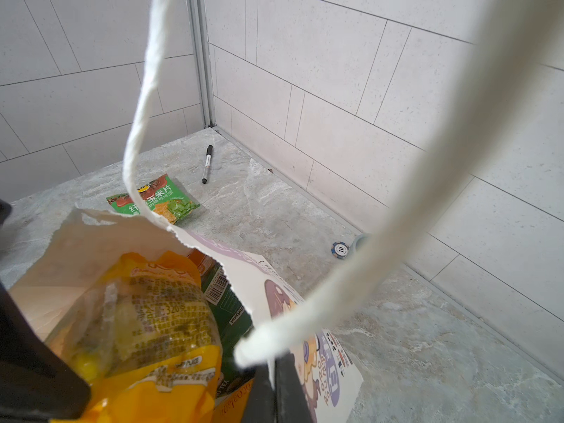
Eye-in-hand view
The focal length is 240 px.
far object the spot at pixel (280, 381) vs the spot at pixel (209, 62) ... spot at pixel (209, 62)
closer one (the spot at pixel (173, 63), the spot at pixel (542, 63)) ... spot at pixel (542, 63)
depth of the spot at pixel (167, 144) (inches) ... 26.0
